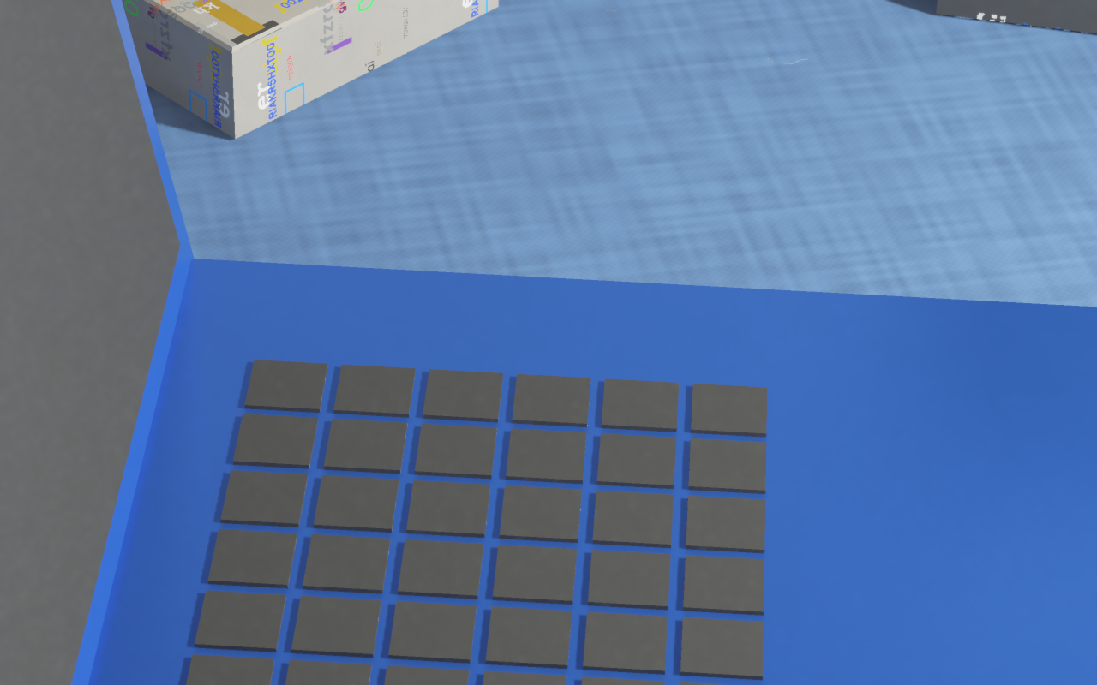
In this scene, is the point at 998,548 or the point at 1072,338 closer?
the point at 998,548

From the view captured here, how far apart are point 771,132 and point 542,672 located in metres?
0.217

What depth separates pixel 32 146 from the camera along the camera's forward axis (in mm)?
672

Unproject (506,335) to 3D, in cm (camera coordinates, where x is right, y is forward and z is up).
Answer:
(-0.9, 76.7, 0.2)

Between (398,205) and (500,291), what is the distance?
0.057 metres

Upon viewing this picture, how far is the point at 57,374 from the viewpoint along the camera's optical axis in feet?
2.207

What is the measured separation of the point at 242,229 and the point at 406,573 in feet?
0.471

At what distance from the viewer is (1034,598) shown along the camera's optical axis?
0.700 meters

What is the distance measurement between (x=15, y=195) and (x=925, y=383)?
0.689ft

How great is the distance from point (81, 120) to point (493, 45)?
196mm

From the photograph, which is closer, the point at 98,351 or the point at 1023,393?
the point at 98,351

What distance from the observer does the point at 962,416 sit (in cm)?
74.7

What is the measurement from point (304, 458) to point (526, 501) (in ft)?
0.158

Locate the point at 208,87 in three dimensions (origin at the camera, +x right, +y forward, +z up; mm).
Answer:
(-82, 845, 62)

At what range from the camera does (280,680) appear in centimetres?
67.6

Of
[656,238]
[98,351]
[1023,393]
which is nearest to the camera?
[98,351]

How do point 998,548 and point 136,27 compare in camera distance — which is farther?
point 136,27

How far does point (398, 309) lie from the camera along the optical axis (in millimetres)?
773

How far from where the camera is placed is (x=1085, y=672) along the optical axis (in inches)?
26.90

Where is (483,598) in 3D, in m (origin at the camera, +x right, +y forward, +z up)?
(-0.013, 0.697, -0.051)

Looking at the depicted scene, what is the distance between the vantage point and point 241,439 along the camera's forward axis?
0.734 meters

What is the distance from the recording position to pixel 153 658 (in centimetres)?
68.0

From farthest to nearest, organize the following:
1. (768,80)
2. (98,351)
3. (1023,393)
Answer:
(768,80), (1023,393), (98,351)
